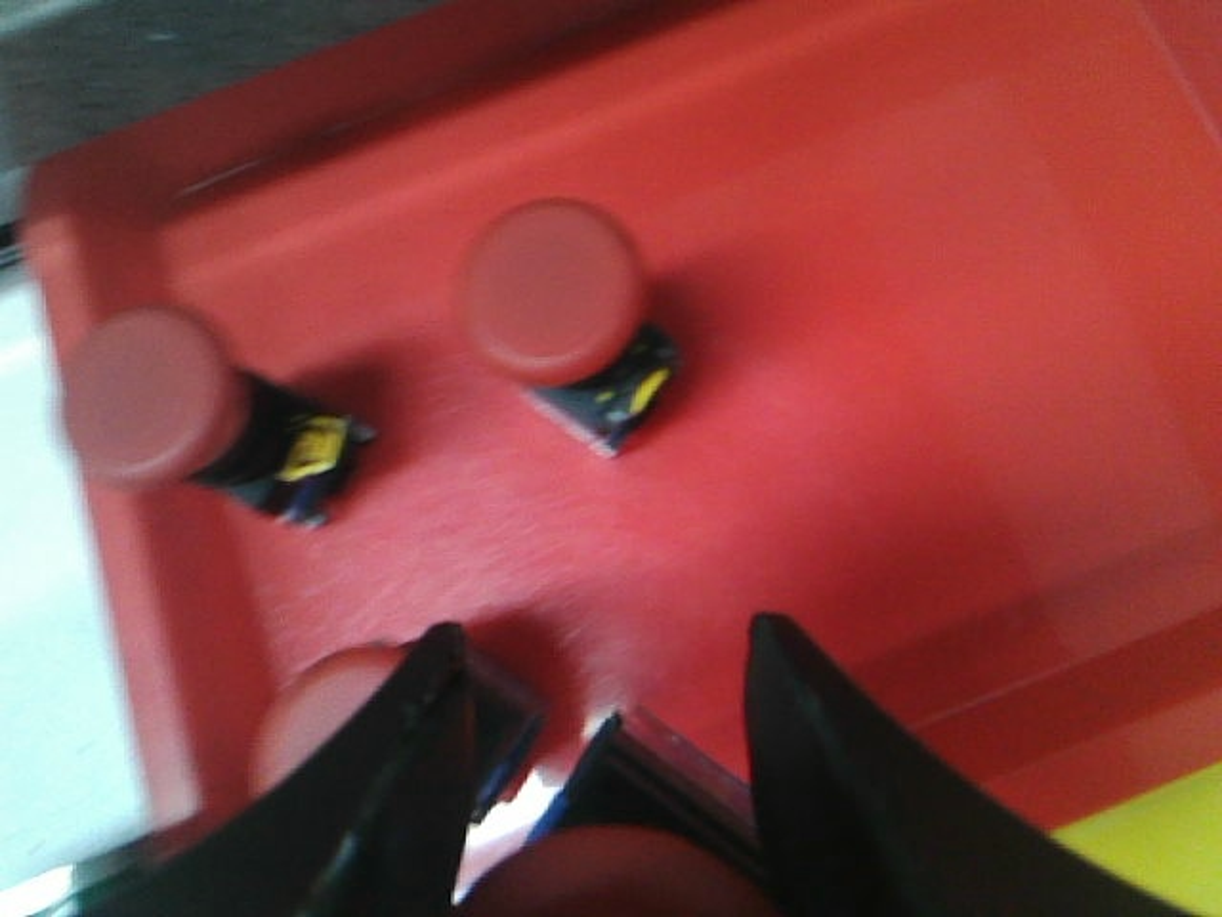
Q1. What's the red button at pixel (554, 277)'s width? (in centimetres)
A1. I'd put it at 3.7 centimetres.

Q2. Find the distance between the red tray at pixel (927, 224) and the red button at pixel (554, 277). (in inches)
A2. 4.9 inches or so.

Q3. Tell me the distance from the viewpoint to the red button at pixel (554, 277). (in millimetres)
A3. It's 186 millimetres away.

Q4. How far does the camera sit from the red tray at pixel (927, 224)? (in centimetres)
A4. 25.7 centimetres, roughly.

